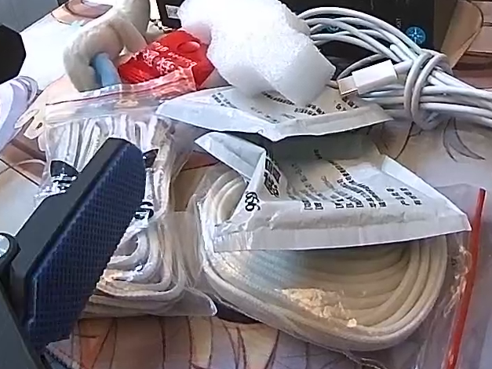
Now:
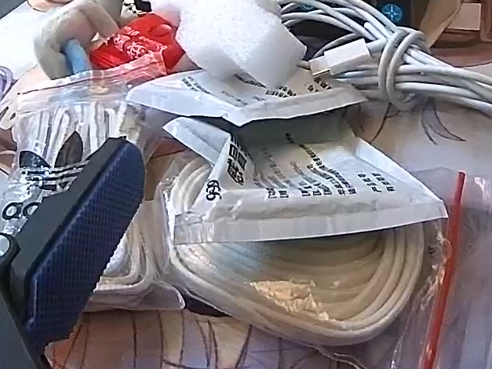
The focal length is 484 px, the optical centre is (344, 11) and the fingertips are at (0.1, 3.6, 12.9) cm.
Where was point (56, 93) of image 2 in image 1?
[85, 105]
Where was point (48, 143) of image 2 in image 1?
[78, 153]
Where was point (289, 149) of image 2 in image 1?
[319, 164]
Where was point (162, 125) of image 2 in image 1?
[194, 139]
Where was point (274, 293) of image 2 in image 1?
[304, 300]
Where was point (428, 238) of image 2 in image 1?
[450, 250]
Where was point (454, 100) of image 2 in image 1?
[476, 120]
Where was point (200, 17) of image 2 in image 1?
[231, 36]
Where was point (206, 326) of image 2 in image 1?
[235, 333]
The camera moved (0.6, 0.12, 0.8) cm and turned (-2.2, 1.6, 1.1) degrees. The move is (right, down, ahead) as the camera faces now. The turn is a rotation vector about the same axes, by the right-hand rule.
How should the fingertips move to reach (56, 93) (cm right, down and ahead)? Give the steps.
Same point in image 1: (85, 105)
Lens distortion: too large to triangulate
Depth by eye ≈ 18.8 cm
Right of the camera ≈ -13.0 cm
Down from the camera ≈ 3.7 cm
Offset = (right, down, depth) − fingertips = (-13.0, 3.7, 18.8) − (0.1, 3.6, 12.9) = (-13.1, 0.1, 5.9) cm
Between the fingers? no
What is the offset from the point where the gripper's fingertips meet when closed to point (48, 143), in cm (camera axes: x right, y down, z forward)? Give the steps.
Same point in image 1: (78, 153)
Lens distortion: too large to triangulate
Depth by eye ≈ 15.9 cm
Right of the camera ≈ -11.7 cm
Down from the camera ≈ 5.2 cm
Offset = (right, down, depth) − fingertips = (-11.7, 5.2, 15.9) − (0.1, 3.6, 12.9) = (-11.8, 1.6, 3.0) cm
Between the fingers? no
